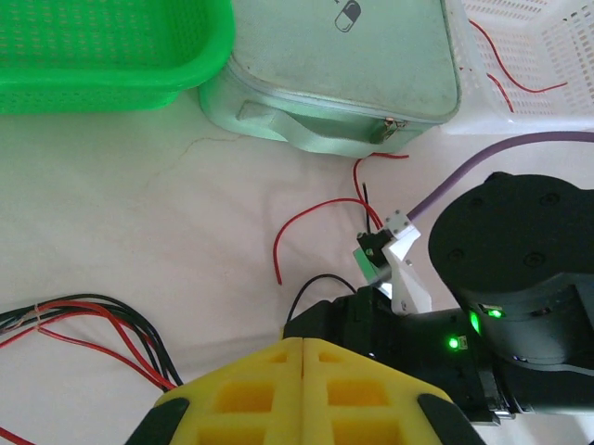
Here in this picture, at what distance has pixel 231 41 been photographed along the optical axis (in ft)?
0.908

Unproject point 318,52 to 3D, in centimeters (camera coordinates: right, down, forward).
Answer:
(1.9, -15.0, 32.0)

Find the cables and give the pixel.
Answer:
(97, 308)

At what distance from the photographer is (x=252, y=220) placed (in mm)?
351

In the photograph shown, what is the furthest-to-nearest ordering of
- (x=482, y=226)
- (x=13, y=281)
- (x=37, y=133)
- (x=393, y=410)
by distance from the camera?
(x=37, y=133) > (x=13, y=281) > (x=482, y=226) > (x=393, y=410)

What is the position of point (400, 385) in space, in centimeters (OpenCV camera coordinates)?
(1.9, 3.0, 6.7)

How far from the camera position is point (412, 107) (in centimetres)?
34.5

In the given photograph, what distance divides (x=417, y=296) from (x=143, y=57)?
12.62 inches

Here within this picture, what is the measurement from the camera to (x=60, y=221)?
28.9 centimetres

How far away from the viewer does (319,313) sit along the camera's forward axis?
23.5 centimetres

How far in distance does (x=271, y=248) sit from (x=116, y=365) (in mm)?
160

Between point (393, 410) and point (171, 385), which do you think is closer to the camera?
point (393, 410)

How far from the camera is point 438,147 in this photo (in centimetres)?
46.9

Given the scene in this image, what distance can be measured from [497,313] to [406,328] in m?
0.090

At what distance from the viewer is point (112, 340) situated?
283 mm

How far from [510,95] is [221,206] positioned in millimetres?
473

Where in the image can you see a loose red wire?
[309, 209]

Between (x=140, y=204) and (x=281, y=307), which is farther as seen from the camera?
(x=281, y=307)

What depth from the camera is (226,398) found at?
0.070 metres
